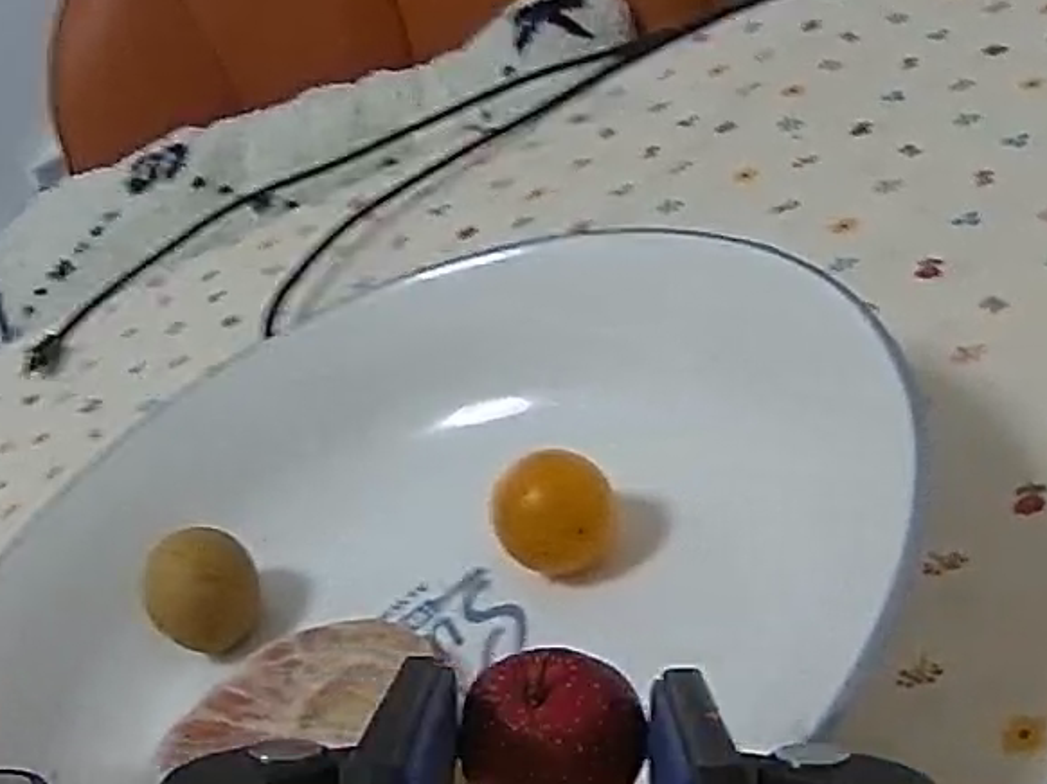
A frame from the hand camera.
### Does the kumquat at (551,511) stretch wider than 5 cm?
No

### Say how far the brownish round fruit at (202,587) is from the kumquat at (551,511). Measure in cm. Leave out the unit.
7.7

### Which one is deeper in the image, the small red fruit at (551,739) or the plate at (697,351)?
plate

